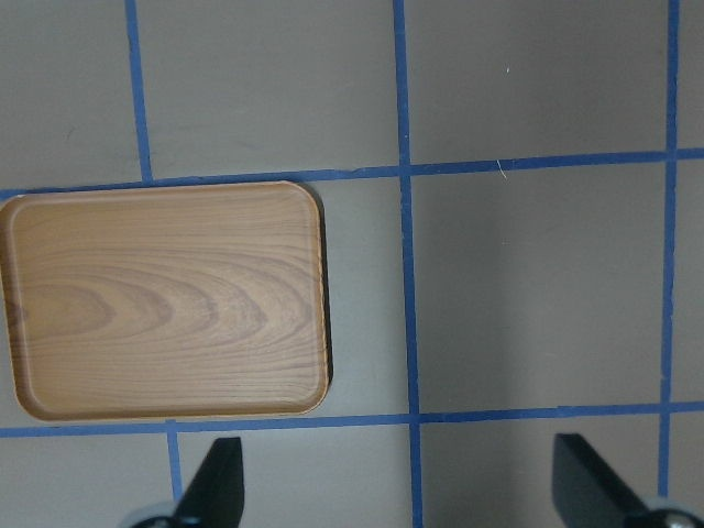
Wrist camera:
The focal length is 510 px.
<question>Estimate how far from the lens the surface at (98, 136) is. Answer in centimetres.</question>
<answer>Roughly 47.9 cm.</answer>
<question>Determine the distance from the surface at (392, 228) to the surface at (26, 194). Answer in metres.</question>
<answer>0.349 m</answer>
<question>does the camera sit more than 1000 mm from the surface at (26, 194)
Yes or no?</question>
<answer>No</answer>
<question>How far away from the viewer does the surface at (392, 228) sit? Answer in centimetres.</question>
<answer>I'd say 48.0 cm.</answer>
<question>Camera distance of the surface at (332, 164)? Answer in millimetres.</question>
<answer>Roughly 475 mm from the viewpoint.</answer>
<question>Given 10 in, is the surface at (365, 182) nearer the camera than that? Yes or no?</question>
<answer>No</answer>
